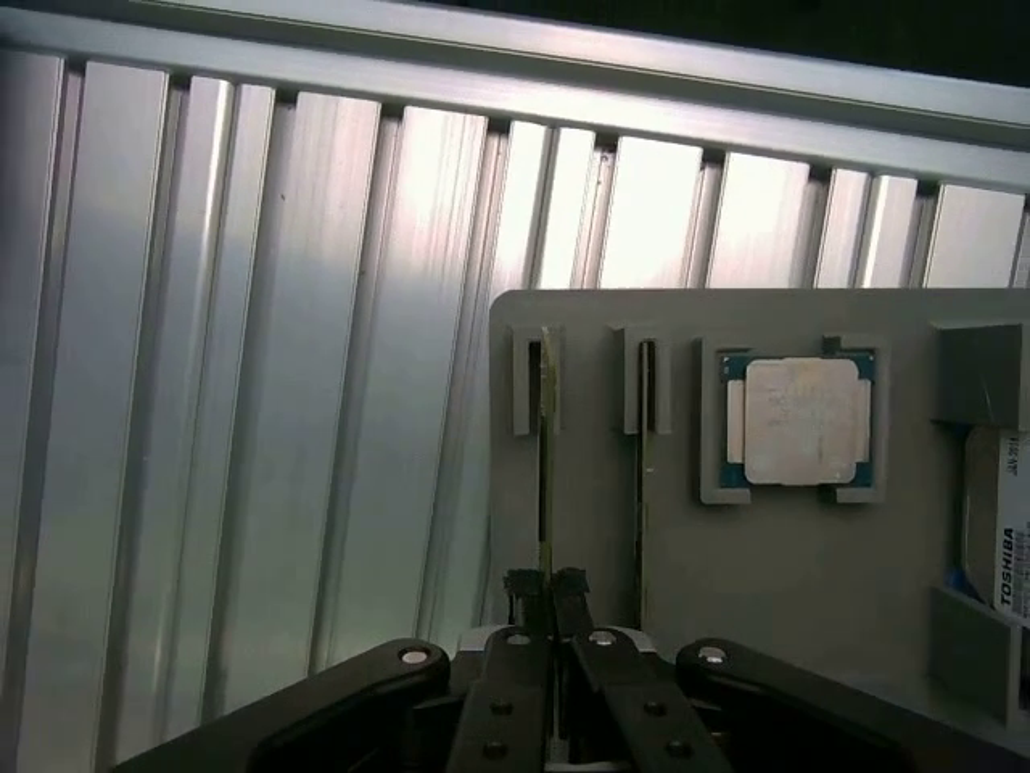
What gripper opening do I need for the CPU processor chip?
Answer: 4.8 centimetres
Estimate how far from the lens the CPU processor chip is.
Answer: 21.4 centimetres
